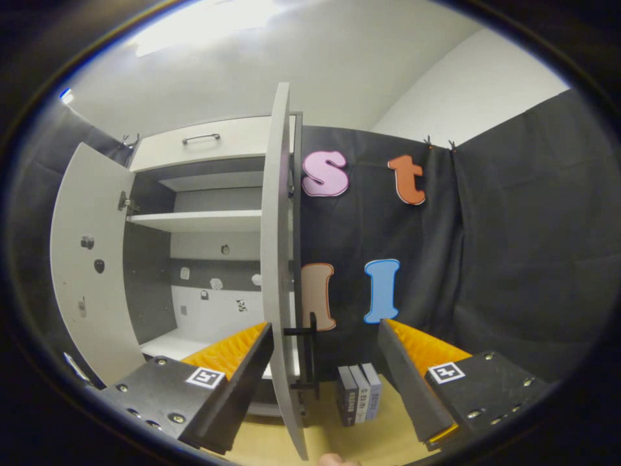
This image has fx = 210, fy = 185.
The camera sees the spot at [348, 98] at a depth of 154.9 cm.
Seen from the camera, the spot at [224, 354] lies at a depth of 9.4 cm.
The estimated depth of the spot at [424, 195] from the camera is 82.7 cm.
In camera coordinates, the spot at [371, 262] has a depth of 77.6 cm.
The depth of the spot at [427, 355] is 8.2 cm.
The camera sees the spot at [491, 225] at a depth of 62.9 cm.
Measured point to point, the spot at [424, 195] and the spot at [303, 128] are 67.7 cm apart.
